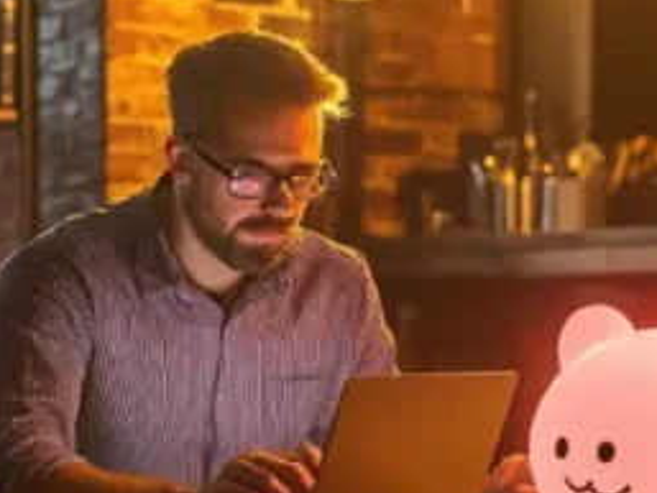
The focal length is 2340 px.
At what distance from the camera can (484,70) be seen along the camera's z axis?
6422 millimetres

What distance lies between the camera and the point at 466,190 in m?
6.27

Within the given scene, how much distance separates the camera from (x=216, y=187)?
2.77 meters

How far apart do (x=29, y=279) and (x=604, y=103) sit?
11.6 ft

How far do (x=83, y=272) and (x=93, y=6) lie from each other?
10.4 feet

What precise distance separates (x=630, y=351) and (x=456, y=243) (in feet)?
13.8

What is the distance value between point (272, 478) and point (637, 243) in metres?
3.20

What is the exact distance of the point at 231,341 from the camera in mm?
2884

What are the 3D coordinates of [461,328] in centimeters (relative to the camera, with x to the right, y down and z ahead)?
(35, 21, 611)

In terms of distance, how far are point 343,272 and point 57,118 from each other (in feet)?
10.2

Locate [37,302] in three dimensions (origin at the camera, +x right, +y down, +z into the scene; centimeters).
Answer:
(-33, 6, 273)

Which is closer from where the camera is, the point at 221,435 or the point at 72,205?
the point at 221,435

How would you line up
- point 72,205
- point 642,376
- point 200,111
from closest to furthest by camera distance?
point 642,376
point 200,111
point 72,205

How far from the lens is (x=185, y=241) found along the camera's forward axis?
2.86 meters

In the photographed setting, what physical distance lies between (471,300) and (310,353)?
3192 mm

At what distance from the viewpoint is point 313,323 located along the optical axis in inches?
117

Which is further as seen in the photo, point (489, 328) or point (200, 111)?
point (489, 328)

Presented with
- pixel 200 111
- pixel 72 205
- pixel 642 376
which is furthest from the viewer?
pixel 72 205

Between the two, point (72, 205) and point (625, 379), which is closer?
point (625, 379)

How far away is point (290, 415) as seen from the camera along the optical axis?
9.65ft

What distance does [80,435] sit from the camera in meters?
2.84

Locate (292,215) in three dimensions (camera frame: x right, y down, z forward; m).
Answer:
(-0.04, -0.04, 2.77)

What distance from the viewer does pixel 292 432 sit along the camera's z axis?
2.95m
